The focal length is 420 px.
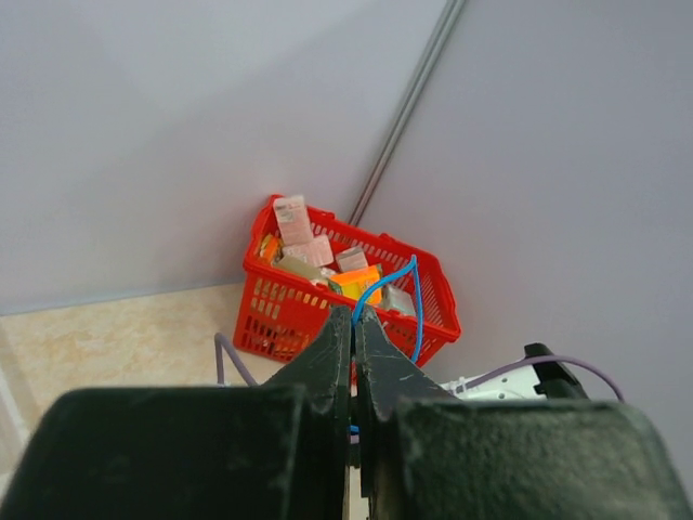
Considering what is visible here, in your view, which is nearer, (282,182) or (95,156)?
(95,156)

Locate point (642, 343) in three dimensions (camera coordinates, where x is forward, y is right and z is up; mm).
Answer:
(748, 520, -149)

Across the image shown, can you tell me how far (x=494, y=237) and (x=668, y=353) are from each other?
379 millimetres

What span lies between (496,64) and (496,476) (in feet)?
3.369

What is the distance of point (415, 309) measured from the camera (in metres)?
1.044

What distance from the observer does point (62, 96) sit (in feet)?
1.969

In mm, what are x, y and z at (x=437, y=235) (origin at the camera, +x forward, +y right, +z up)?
(1049, 213, 62)

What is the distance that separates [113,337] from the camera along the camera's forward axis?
790 mm

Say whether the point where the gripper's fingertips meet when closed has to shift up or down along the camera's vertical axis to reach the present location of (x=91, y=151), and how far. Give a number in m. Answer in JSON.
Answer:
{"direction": "up", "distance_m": 0.194}

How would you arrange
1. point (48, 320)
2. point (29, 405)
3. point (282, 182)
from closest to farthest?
point (29, 405)
point (48, 320)
point (282, 182)

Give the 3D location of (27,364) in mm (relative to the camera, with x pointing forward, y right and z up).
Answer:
(681, -529, -169)

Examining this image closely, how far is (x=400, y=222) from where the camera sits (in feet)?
3.713

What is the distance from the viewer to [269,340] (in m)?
0.870

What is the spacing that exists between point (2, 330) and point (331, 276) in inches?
24.48

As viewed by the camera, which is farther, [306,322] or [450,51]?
[450,51]

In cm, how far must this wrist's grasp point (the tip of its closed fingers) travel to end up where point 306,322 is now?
69.3

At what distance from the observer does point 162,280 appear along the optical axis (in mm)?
928

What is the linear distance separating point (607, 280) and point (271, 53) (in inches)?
29.26

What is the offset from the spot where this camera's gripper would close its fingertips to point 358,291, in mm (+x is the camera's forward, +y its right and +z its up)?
(830, 15, -53)

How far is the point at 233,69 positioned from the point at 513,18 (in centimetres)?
59.1

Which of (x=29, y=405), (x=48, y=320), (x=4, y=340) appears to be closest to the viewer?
(x=29, y=405)

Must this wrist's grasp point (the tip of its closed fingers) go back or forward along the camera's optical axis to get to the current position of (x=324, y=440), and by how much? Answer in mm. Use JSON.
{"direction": "back", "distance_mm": 101}

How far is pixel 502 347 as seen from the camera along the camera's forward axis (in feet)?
3.073

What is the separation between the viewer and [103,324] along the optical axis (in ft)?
2.635

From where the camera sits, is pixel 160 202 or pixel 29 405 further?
pixel 160 202

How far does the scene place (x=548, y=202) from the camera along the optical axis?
0.842 meters

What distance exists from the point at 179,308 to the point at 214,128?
1.290ft
